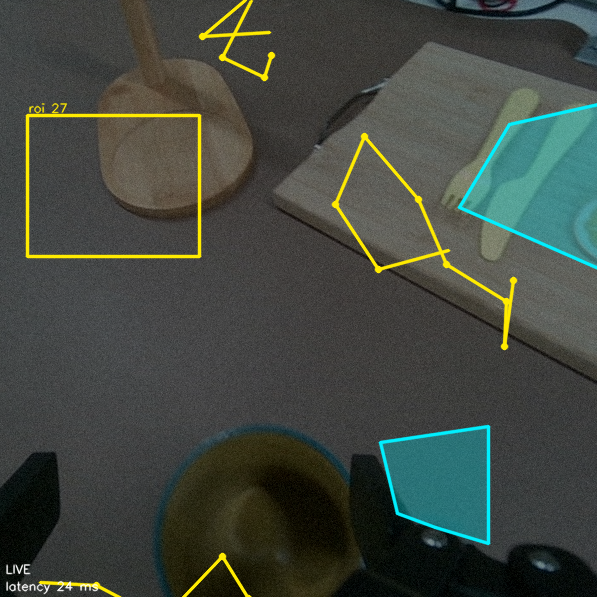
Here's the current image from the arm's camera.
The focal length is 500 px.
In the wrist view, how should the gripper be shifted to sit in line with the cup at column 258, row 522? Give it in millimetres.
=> 23 right, then 73 down
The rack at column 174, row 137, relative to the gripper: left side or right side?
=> left
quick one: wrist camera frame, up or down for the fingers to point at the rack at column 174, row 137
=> up
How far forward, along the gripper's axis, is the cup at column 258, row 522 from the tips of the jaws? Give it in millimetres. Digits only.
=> 103
